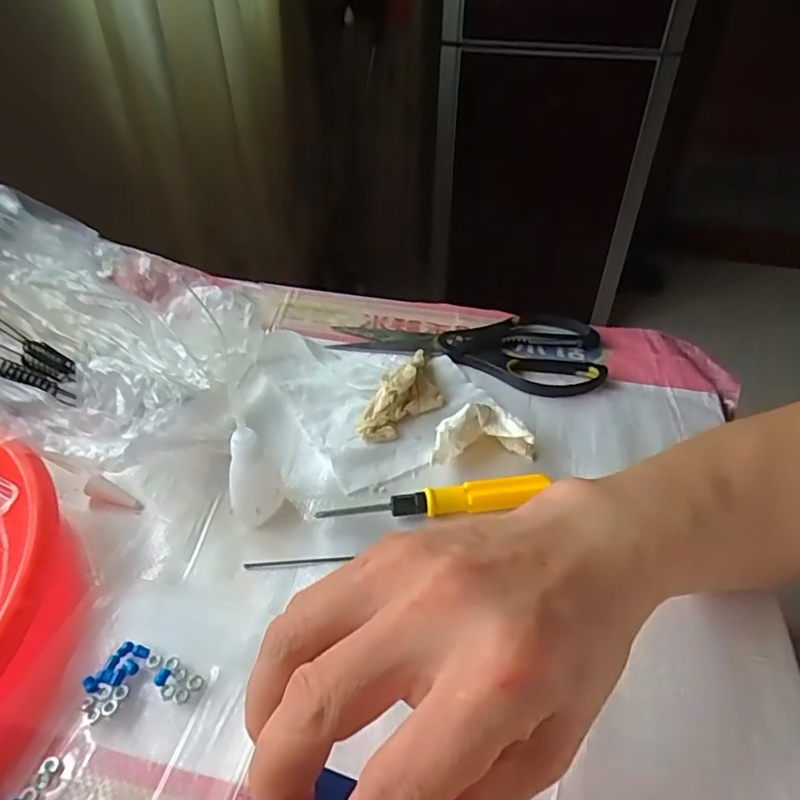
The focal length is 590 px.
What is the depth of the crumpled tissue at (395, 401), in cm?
42.1
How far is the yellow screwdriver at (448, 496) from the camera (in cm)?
35.8
